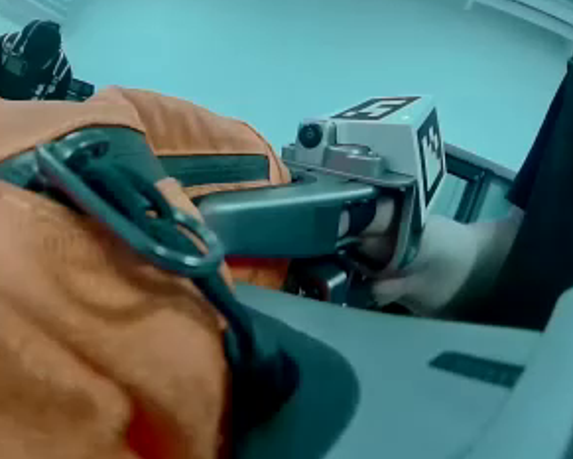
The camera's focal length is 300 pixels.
Is it the case that the point at 262,117 is closer to the camera than the point at 213,209? Yes or no?
=> No.
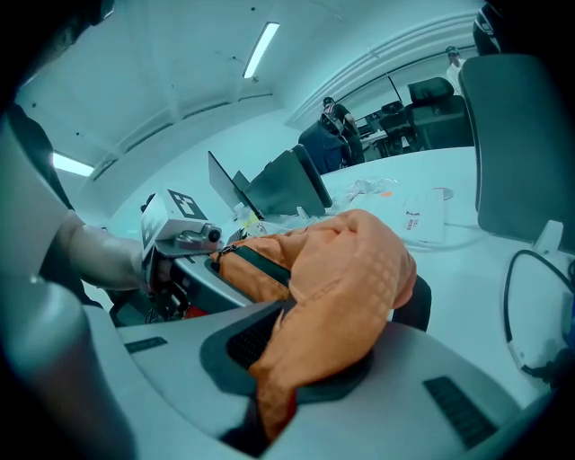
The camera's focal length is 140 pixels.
Is it the case that the point at 377,136 is closer to the camera than the point at 252,156? Yes or no?
=> Yes.
